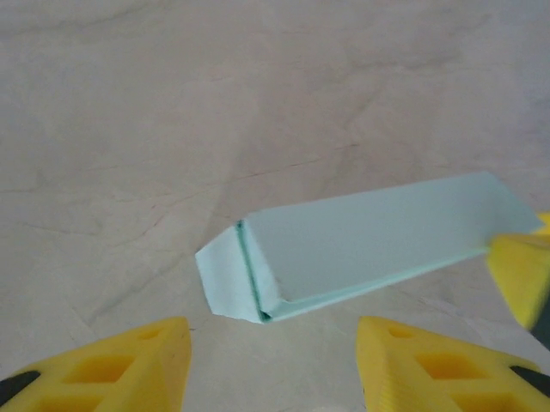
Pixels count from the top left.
Measured from the camera, the paper box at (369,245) is 13.6 cm away.
From the hand's current position, the paper box is to the right.
